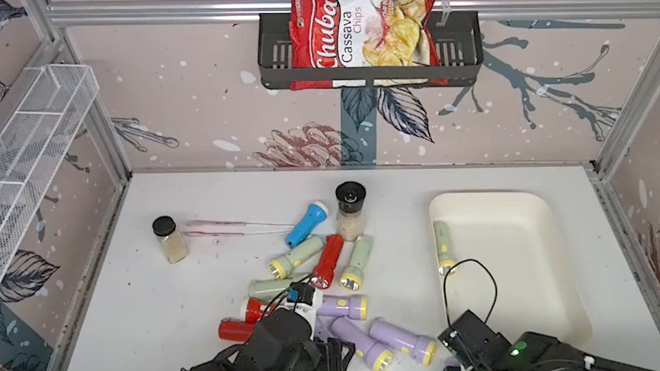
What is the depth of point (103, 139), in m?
1.176
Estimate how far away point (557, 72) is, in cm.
108.6
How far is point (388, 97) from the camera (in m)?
1.143
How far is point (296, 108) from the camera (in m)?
1.158
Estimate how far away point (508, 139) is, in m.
1.233
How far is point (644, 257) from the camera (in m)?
1.119
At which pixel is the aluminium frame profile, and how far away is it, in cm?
(456, 10), 95.8 cm
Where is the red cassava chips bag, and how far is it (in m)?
(331, 26), 0.886 m
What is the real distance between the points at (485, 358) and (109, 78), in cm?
92.8
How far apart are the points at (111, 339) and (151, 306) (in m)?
0.092
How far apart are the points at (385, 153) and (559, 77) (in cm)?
42.3
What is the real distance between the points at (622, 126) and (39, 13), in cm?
123.8
